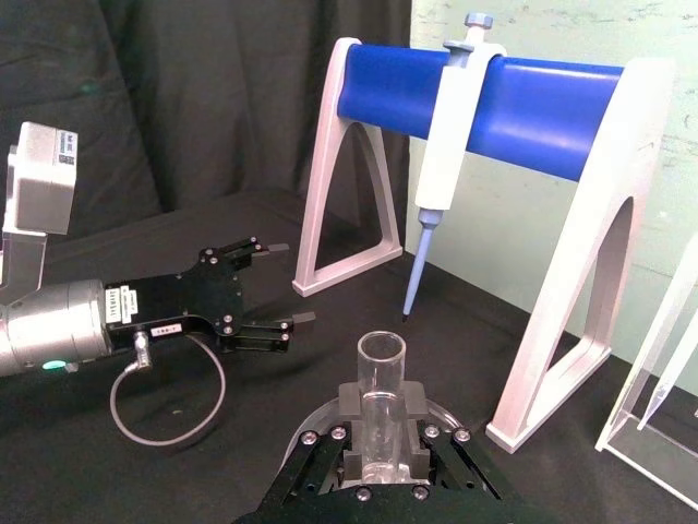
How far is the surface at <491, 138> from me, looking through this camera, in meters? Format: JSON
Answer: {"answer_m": 0.313}
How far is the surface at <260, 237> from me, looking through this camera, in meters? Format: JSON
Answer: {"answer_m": 0.653}
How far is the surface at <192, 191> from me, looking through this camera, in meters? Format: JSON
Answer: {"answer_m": 0.750}
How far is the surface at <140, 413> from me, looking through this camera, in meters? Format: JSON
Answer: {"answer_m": 0.371}
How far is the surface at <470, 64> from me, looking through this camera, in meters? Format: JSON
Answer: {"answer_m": 0.294}
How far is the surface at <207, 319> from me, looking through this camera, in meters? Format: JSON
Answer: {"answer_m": 0.318}
